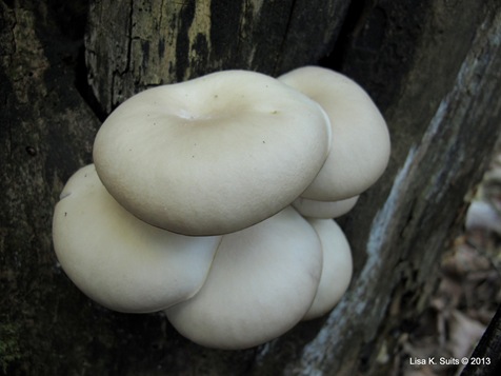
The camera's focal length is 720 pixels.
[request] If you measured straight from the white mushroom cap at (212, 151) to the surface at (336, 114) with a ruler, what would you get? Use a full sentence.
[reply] The direct distance between the white mushroom cap at (212, 151) and the surface at (336, 114) works out to 8.2 cm.
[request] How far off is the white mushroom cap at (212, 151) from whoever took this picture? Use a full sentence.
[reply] Seen from the camera, the white mushroom cap at (212, 151) lies at a depth of 27.9 cm.
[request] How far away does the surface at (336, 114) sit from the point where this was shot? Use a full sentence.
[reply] Measured from the camera, the surface at (336, 114) is 33.7 cm away.
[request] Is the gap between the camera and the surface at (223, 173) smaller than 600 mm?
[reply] Yep
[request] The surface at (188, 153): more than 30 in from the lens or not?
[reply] Nope
